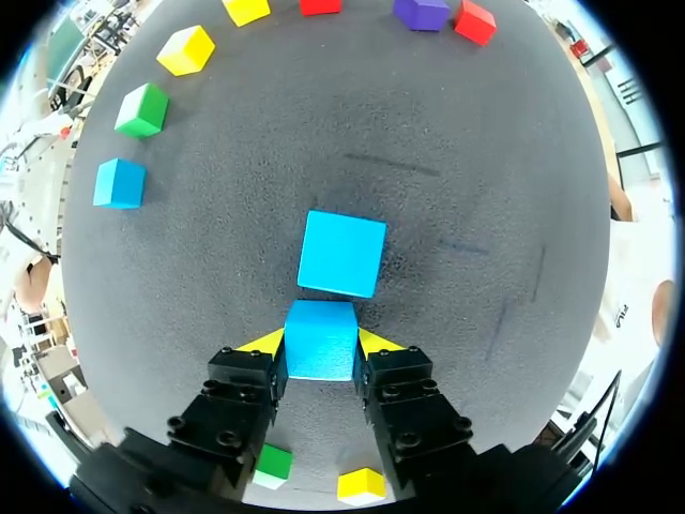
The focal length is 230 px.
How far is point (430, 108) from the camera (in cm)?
10.4
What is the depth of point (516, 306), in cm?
10.6
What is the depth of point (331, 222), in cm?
8.4
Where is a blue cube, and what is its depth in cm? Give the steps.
Pixel: (344, 245)
Edges: (303, 247), (380, 261)
Size in pixels = √((380 − 303)² + (261 − 247)²) = 78 px
Physical size ≈ 2.9 cm
Depth = focal length × physical size ÷ size in pixels = 230 × 2.9 ÷ 78 = 8.6 cm
